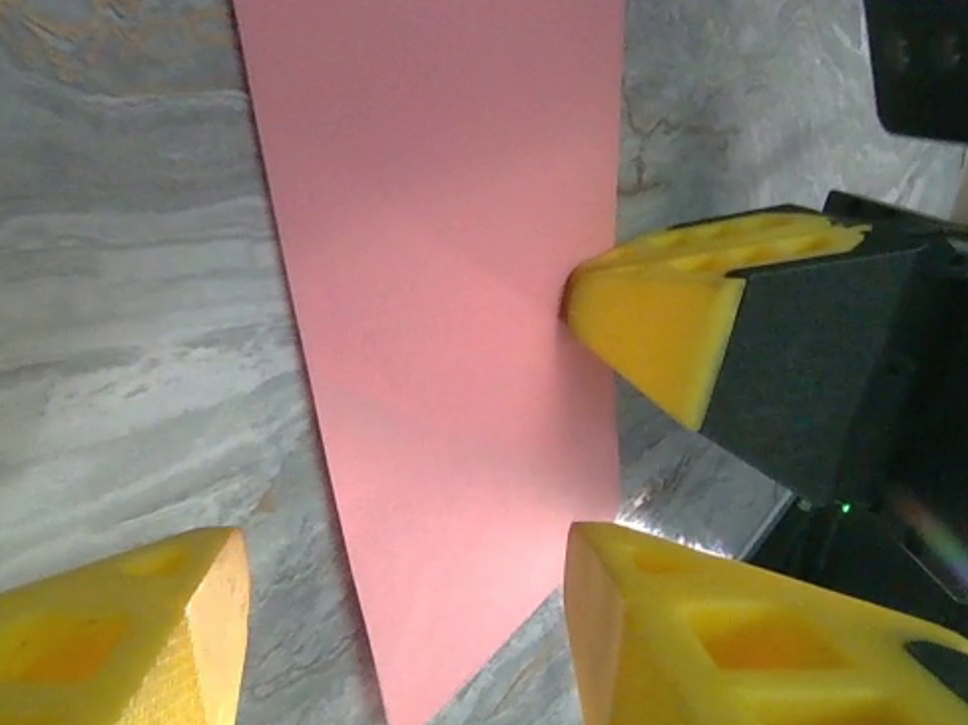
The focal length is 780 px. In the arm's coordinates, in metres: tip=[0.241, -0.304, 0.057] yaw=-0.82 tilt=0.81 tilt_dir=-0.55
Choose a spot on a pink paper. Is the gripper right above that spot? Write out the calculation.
Pink paper: pixel (433, 194)
Where the gripper would land: (202, 447)
Error right in the image ≈ 0.053 m
Error up in the image ≈ 0.034 m
Image right, in the arm's axes = (cos(yaw), sin(yaw)) = (cos(-0.82), sin(-0.82)) = (0.682, -0.731)
Image up, in the arm's axes = (-sin(yaw), cos(yaw)) = (0.731, 0.682)
Move = error right × image right + error up × image up = 0.053 × (0.682, -0.731) + 0.034 × (0.731, 0.682) = (0.061, -0.016) m
Goal = tip + move = (0.241, -0.304) + (0.061, -0.016) = (0.302, -0.320) m
Length of the move = √(0.061² + (-0.016)²) = 0.063 m
Lined up (within 0.02 m)? 0.063 ≥ 0.02, so no
